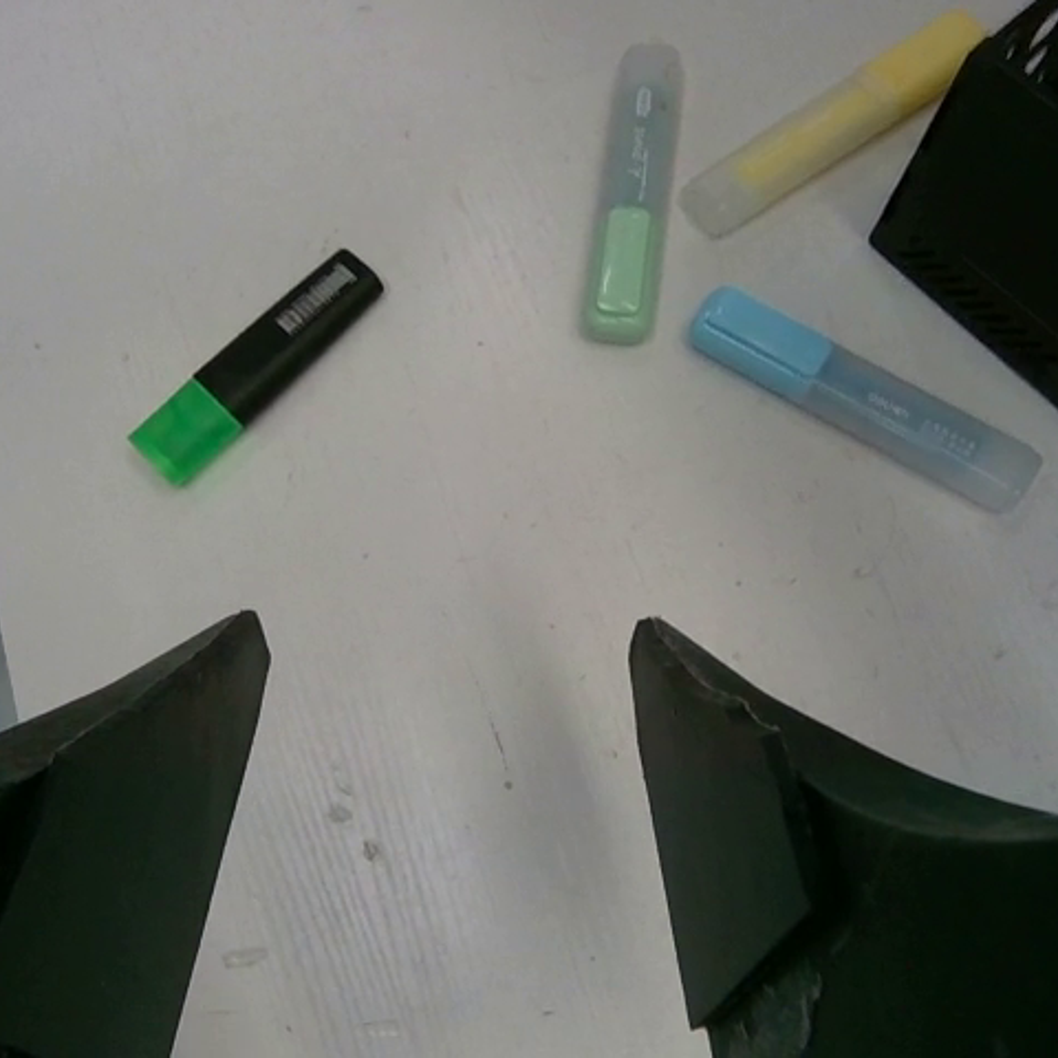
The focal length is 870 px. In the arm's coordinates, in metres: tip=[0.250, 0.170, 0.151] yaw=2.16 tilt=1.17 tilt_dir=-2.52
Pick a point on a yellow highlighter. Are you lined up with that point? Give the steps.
Yellow highlighter: pixel (915, 71)
Going straight down, the gripper lands at: (500, 708)
Error right in the image: about 0.148 m
Error up in the image: about 0.216 m
Image right, in the arm's axes = (cos(yaw), sin(yaw)) = (cos(2.16), sin(2.16)) = (-0.556, 0.831)
Image up, in the arm's axes = (-sin(yaw), cos(yaw)) = (-0.831, -0.556)
Move = error right * image right + error up * image up = 0.148 * (-0.556, 0.831) + 0.216 * (-0.831, -0.556) = (-0.262, 0.003) m
Goal = tip + move = (0.250, 0.170) + (-0.262, 0.003) = (-0.012, 0.173) m
Length of the move = sqrt((-0.262)^2 + 0.003^2) = 0.262 m
Lined up (within 0.02 m)? 0.262 >= 0.02, so no
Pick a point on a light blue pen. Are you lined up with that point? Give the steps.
Light blue pen: pixel (739, 331)
Going straight down, the gripper lands at: (500, 708)
Error right in the image: about 0.081 m
Error up in the image: about 0.120 m
Image right, in the arm's axes = (cos(yaw), sin(yaw)) = (cos(2.16), sin(2.16)) = (-0.556, 0.831)
Image up, in the arm's axes = (-sin(yaw), cos(yaw)) = (-0.831, -0.556)
Move = error right * image right + error up * image up = 0.081 * (-0.556, 0.831) + 0.120 * (-0.831, -0.556) = (-0.145, 0.001) m
Goal = tip + move = (0.250, 0.170) + (-0.145, 0.001) = (0.105, 0.171) m
Length of the move = sqrt((-0.145)^2 + 0.001^2) = 0.145 m
Lined up (within 0.02 m)? 0.145 >= 0.02, so no
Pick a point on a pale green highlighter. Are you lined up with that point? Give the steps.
Pale green highlighter: pixel (622, 292)
Going straight down, the gripper lands at: (500, 708)
Error right in the image: about 0.043 m
Error up in the image: about 0.137 m
Image right, in the arm's axes = (cos(yaw), sin(yaw)) = (cos(2.16), sin(2.16)) = (-0.556, 0.831)
Image up, in the arm's axes = (-sin(yaw), cos(yaw)) = (-0.831, -0.556)
Move = error right * image right + error up * image up = 0.043 * (-0.556, 0.831) + 0.137 * (-0.831, -0.556) = (-0.138, -0.040) m
Goal = tip + move = (0.250, 0.170) + (-0.138, -0.040) = (0.112, 0.130) m
Length of the move = sqrt((-0.138)^2 + (-0.040)^2) = 0.144 m
Lined up (within 0.02 m)? 0.144 >= 0.02, so no
